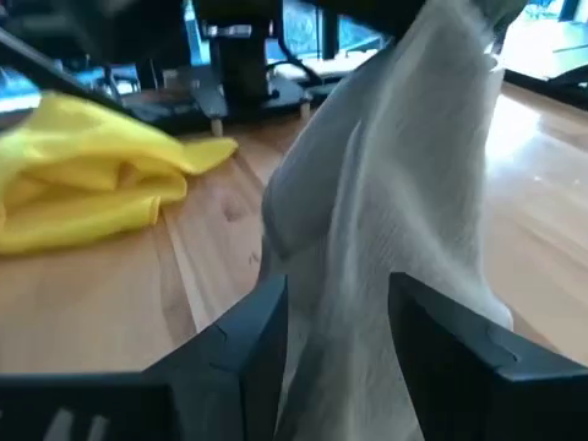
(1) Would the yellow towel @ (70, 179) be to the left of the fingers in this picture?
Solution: yes
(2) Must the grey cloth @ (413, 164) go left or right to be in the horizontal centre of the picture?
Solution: left
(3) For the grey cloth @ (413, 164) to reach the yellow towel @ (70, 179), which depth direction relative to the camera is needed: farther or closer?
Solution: farther
